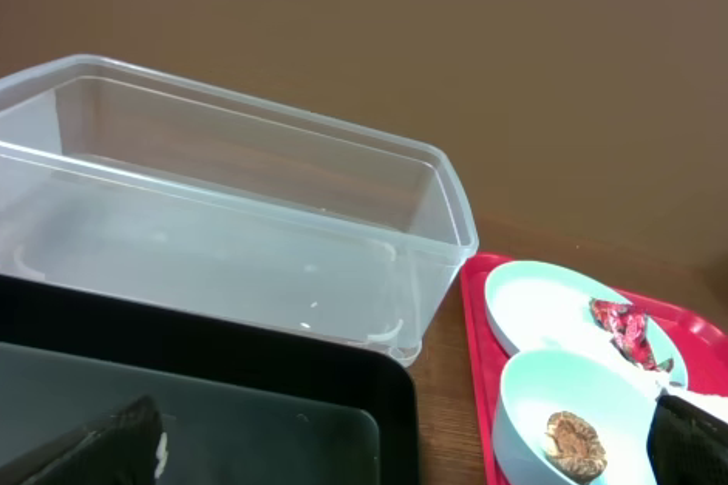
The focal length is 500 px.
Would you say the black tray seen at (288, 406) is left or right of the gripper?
left
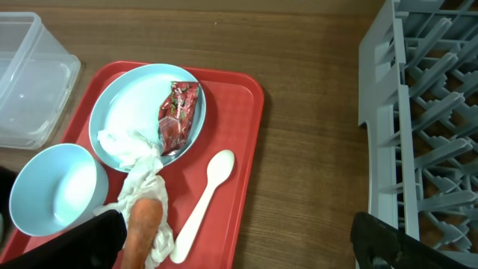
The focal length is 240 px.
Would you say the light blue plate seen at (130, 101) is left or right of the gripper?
left
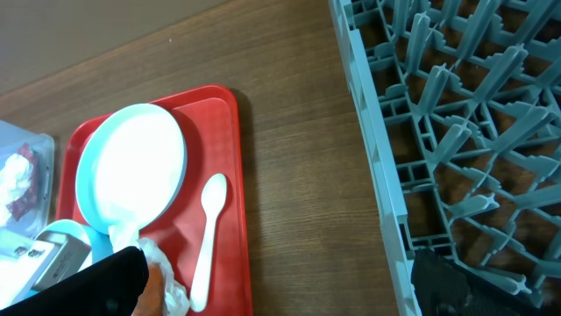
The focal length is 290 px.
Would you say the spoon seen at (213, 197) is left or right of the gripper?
left
